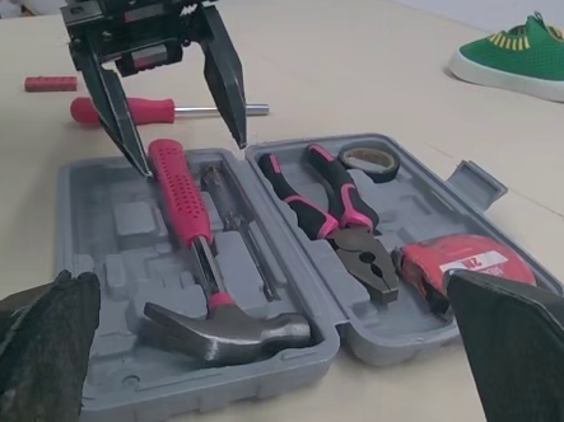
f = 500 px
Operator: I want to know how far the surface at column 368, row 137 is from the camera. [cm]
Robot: 39.9
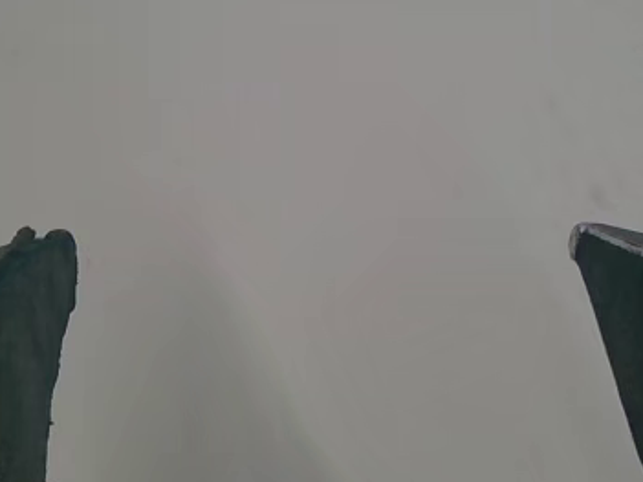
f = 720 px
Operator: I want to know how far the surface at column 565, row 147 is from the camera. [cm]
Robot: 25.1
